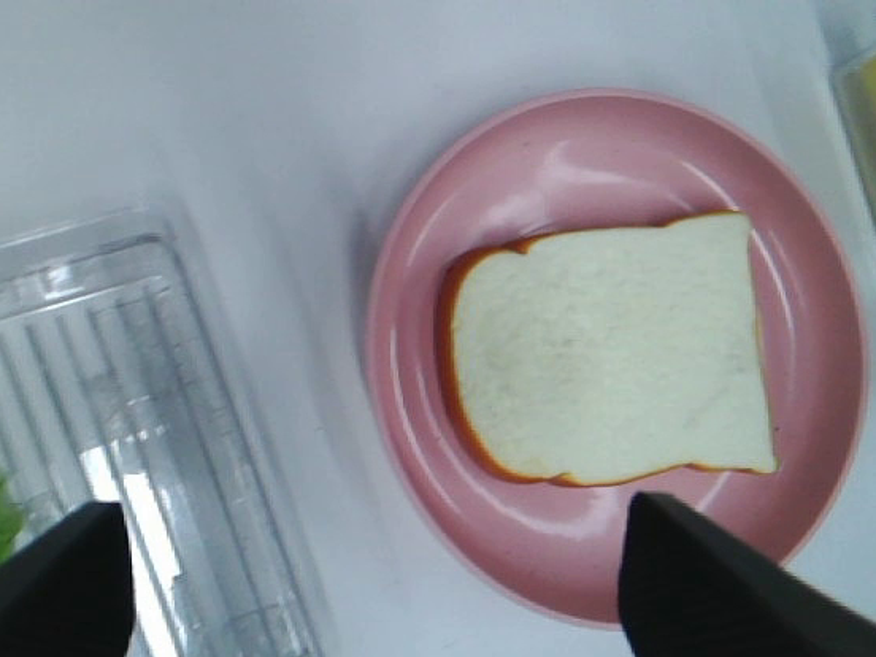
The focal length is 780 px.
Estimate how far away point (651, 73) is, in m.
0.347
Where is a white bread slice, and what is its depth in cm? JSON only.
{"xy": [602, 361], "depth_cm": 30.6}
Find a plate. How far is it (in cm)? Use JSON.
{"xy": [587, 157], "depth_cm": 32.8}
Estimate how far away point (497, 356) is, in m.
0.297
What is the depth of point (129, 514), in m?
0.296
